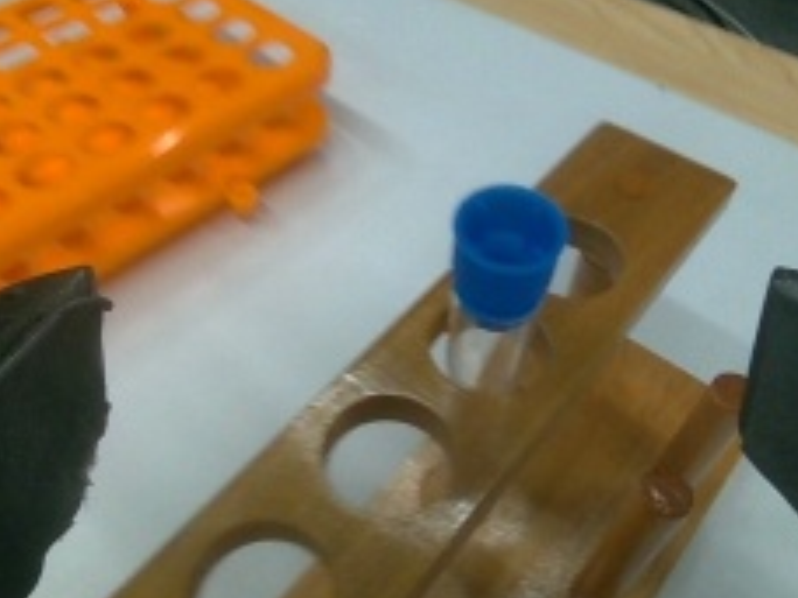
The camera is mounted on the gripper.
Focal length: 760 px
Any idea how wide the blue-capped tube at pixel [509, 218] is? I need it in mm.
approximately 13 mm

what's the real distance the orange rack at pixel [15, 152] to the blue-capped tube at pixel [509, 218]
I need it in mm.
approximately 190 mm

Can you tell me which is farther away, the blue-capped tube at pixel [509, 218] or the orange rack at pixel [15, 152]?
the orange rack

